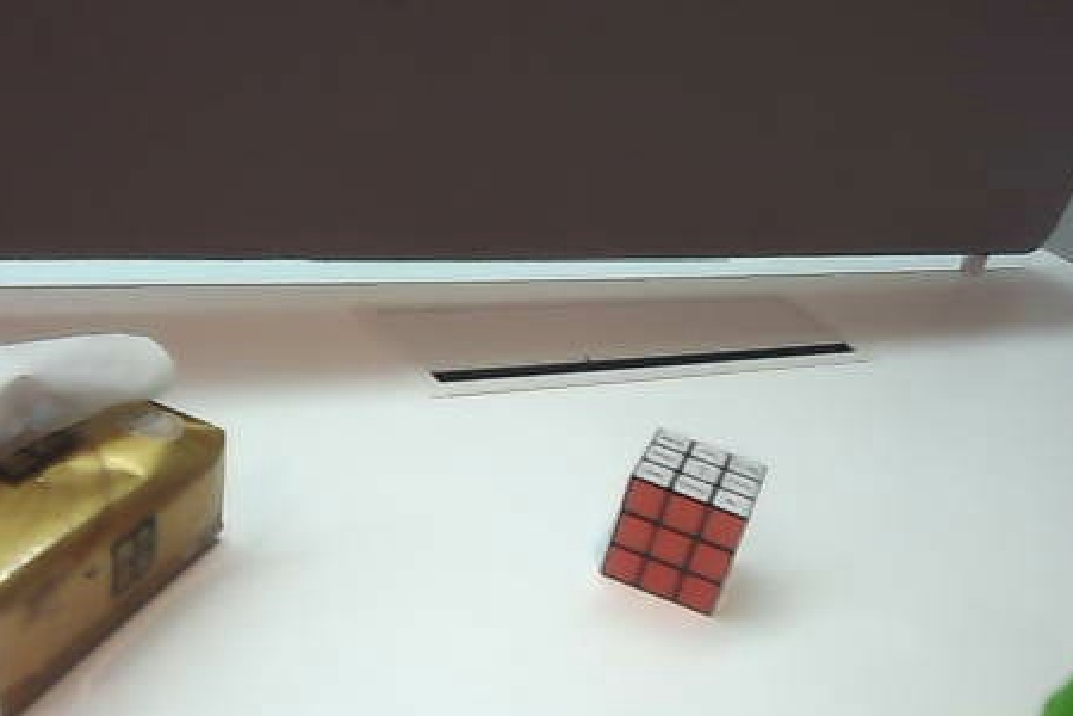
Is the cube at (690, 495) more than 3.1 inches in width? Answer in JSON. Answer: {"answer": false}
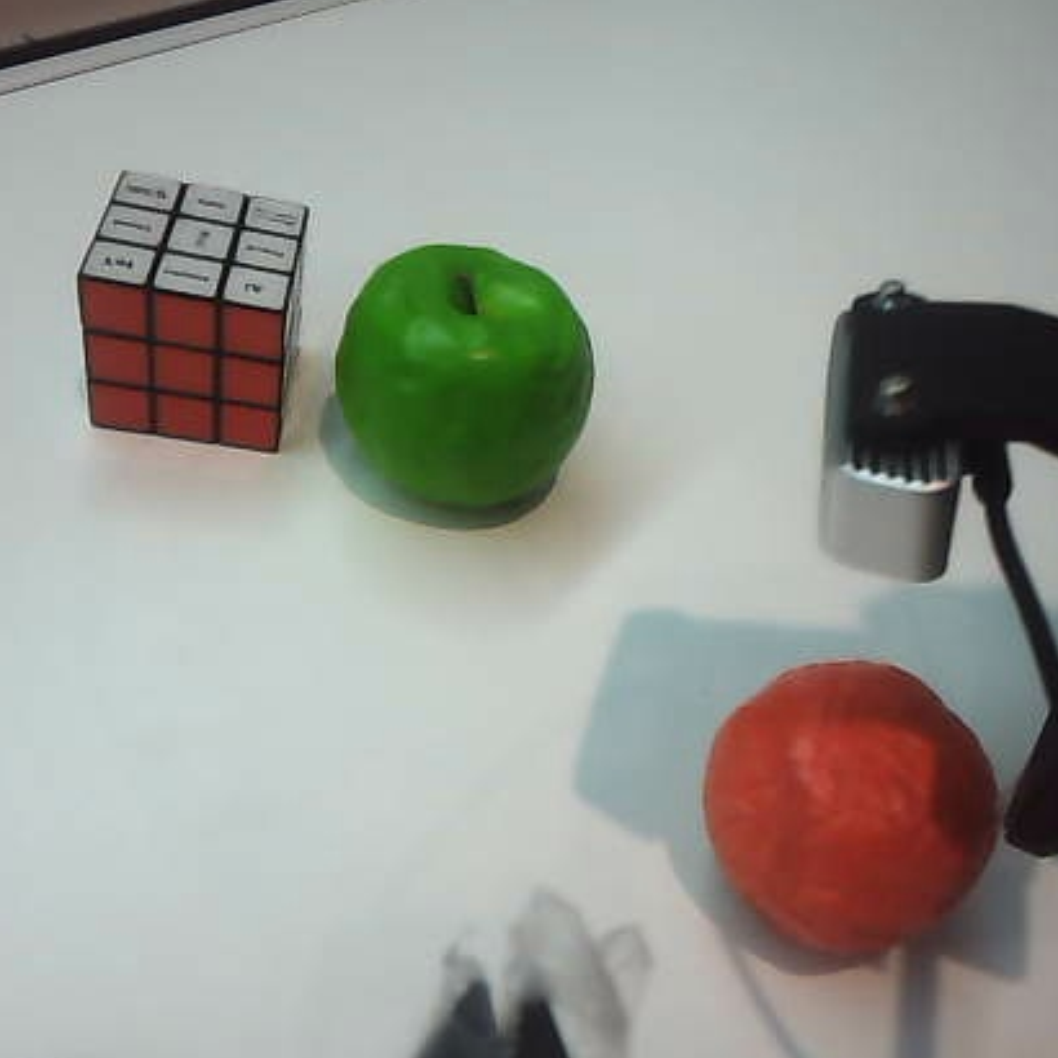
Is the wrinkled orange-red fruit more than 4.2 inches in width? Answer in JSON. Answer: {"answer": false}
